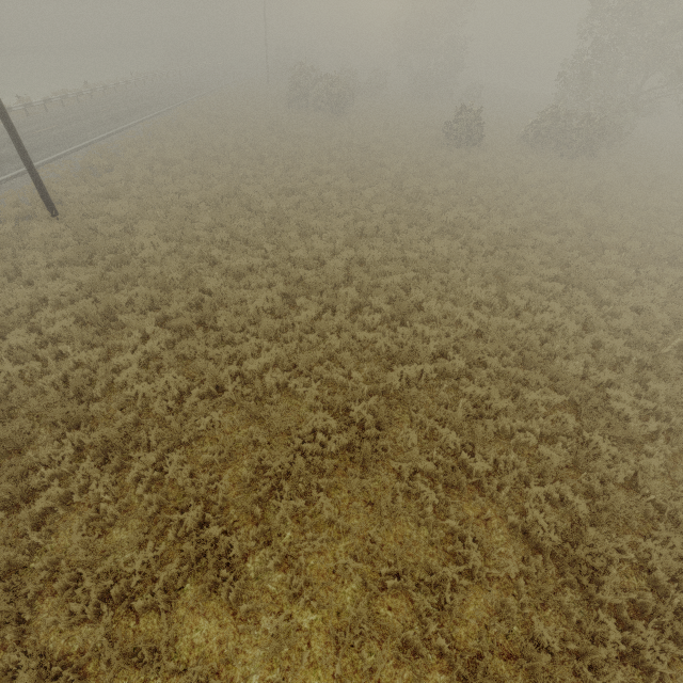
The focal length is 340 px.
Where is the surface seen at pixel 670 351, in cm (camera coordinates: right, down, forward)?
(915, 28, 949)

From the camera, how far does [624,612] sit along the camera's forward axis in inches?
203

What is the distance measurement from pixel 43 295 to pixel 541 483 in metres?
13.6

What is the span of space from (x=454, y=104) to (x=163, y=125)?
3122cm

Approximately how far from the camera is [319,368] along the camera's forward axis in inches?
325

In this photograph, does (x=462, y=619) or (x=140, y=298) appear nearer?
(x=462, y=619)

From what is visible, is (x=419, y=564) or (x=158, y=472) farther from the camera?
(x=158, y=472)

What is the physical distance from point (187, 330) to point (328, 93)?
30.0m

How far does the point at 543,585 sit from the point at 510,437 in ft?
9.34

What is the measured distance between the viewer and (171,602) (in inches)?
202

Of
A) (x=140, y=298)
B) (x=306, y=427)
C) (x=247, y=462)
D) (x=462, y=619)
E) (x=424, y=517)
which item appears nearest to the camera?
(x=462, y=619)

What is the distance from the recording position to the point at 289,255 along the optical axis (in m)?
12.4

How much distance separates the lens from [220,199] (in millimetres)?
15516

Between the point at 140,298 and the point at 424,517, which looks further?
the point at 140,298

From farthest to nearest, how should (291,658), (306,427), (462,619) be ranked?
(306,427), (462,619), (291,658)

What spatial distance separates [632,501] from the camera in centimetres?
664

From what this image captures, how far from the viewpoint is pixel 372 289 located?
36.6 feet

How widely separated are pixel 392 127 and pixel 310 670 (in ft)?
107

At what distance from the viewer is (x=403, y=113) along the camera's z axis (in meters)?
34.2

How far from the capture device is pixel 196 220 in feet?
46.0

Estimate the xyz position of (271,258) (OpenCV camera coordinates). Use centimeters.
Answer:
(-246, -291, 1201)
